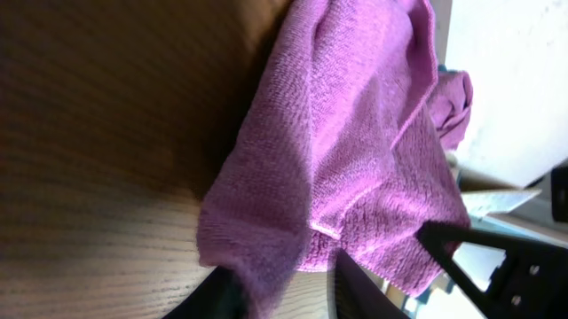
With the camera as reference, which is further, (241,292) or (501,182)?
(501,182)

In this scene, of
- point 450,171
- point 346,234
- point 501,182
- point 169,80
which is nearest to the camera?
point 169,80

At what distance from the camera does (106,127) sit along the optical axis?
8.2 cm

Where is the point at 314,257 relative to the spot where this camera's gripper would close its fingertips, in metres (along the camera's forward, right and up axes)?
(0.075, 0.018, -0.024)

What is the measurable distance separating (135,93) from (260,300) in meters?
0.070

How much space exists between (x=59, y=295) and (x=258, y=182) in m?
0.069

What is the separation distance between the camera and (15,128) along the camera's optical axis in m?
0.065

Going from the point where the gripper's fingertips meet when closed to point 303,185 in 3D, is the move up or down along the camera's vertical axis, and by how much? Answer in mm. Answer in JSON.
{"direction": "up", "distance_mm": 24}

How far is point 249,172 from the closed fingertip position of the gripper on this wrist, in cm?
3.3

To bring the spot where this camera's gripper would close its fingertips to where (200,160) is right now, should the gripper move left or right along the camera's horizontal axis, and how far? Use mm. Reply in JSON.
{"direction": "left", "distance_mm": 34}

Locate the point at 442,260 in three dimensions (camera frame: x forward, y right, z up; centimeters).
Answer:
(19.6, 10.7, -6.9)

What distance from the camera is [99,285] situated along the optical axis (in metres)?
0.096

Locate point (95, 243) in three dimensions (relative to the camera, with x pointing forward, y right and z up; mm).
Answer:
(90, -60, -26)

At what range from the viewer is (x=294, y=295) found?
0.870ft

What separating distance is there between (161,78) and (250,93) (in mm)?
45

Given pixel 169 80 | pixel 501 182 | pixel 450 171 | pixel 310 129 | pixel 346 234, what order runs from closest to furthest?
pixel 169 80 < pixel 310 129 < pixel 346 234 < pixel 450 171 < pixel 501 182

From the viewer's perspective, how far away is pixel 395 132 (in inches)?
8.63

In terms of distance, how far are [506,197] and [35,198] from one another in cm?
166.7

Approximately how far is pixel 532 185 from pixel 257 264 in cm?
154.3

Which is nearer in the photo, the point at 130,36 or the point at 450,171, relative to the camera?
the point at 130,36

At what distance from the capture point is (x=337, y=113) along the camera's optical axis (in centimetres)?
16.6

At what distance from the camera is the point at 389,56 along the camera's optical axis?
0.216 m

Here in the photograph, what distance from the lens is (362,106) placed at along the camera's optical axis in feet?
0.633

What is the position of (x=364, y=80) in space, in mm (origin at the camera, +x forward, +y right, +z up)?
(185, 50, 51)

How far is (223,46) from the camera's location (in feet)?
0.353

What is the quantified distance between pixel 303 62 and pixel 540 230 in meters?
2.429

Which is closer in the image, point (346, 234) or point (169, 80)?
point (169, 80)
